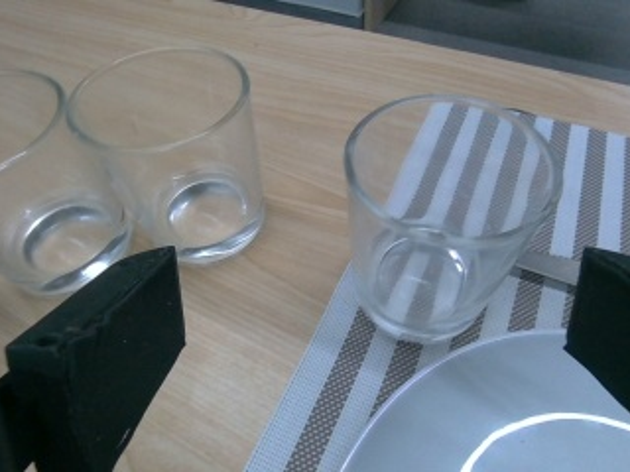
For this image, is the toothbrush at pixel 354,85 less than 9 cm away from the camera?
I can't find the toothbrush in this picture.

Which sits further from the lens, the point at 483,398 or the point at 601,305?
The point at 483,398.

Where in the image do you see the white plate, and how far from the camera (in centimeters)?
512,413, 16.5 cm

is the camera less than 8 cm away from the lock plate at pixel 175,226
I can't see the lock plate here.

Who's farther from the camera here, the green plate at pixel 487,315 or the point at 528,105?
I'd need a view that shows the green plate, and this one doesn't.

